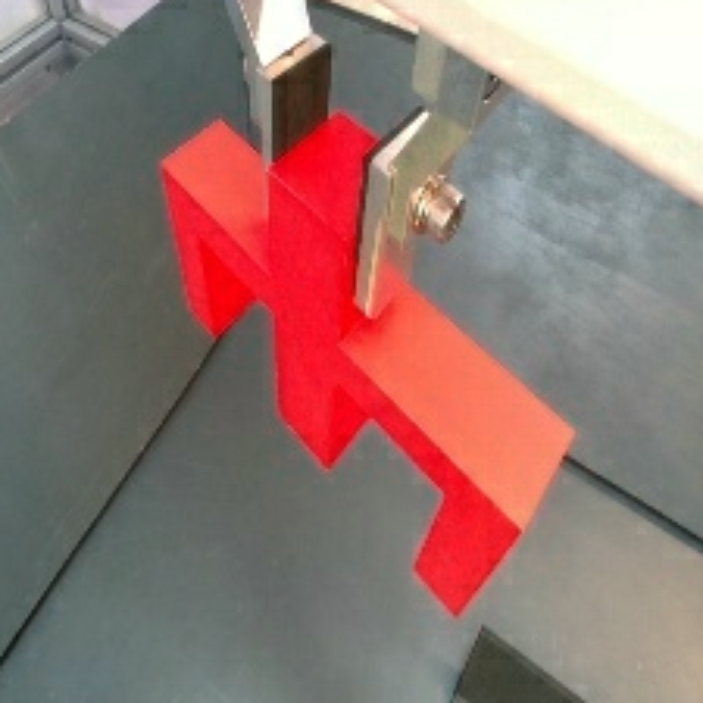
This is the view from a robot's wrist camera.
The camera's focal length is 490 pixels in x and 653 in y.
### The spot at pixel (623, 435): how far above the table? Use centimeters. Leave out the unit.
2.7

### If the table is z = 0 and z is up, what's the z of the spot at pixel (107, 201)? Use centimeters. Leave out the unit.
3.7

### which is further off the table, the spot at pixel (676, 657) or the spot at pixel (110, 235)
spot at pixel (110, 235)

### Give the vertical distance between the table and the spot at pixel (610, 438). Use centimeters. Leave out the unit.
2.4

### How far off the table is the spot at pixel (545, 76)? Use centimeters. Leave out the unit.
33.6

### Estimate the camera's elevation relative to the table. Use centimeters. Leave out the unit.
37.2

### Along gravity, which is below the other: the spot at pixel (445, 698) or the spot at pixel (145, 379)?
spot at pixel (445, 698)

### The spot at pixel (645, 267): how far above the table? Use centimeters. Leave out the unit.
5.4

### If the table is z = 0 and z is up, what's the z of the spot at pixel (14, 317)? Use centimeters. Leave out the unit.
4.3

